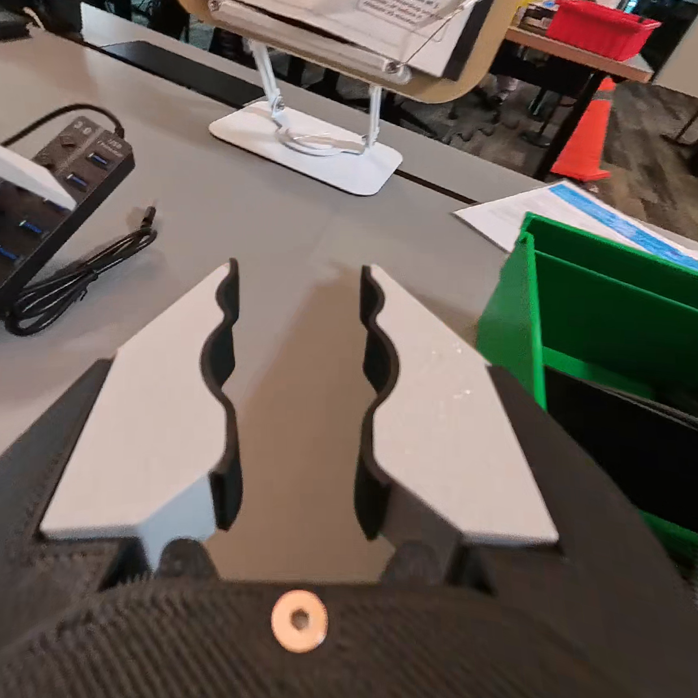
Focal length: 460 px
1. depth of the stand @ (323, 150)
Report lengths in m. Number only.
0.55
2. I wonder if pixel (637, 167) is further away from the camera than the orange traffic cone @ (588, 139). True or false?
true
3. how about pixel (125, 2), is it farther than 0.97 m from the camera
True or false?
true
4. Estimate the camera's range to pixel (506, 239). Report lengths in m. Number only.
0.53
